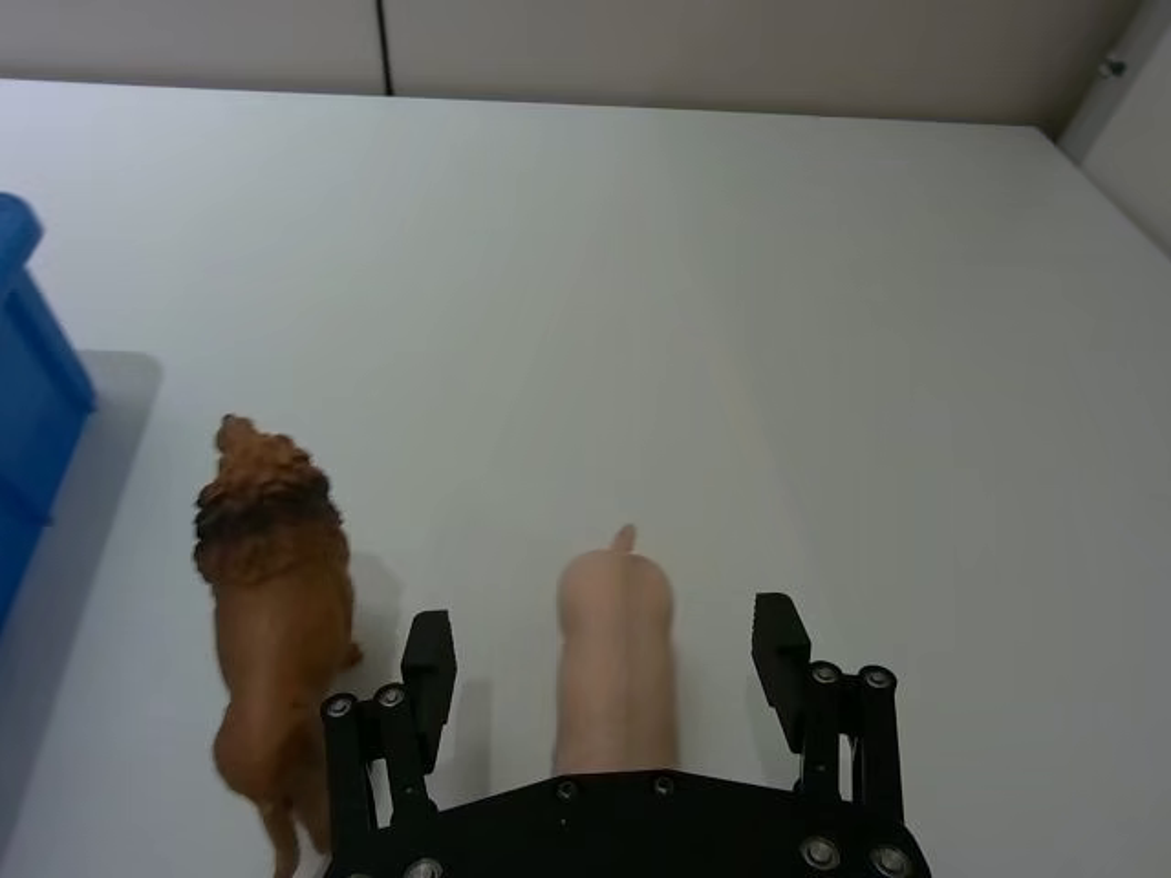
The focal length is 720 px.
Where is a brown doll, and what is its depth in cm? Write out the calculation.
Position in the image: (269, 549)
Edges: (260, 433), (297, 821)
Size in the image = sqrt((297 - 260)^2 + (821 - 433)^2) = 390 px
True size: about 8.5 cm
Distance from the camera = focal length * true size / size in the image = 720 * 8.5 / 390 = 15.7 cm
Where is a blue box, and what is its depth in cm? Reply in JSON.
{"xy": [46, 392], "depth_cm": 22.9}
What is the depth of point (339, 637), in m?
0.170
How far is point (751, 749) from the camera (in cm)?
20.1
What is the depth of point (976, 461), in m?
0.276
